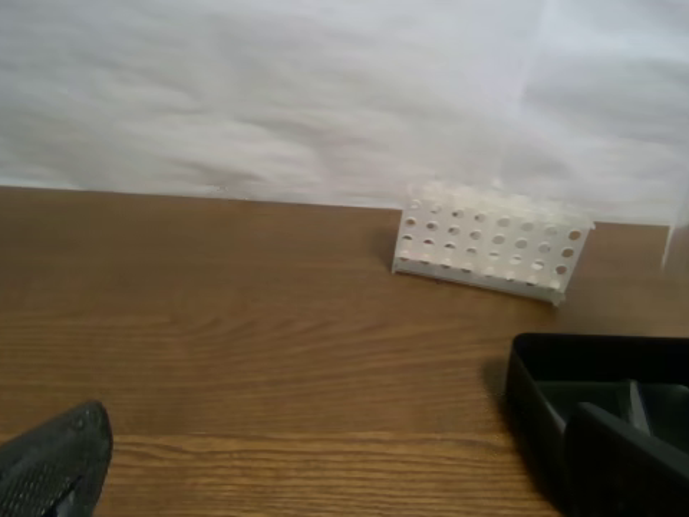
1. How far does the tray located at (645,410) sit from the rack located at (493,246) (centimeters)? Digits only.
19.9
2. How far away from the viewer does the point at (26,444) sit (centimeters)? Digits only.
7.4
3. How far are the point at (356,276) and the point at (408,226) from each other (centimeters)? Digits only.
7.6
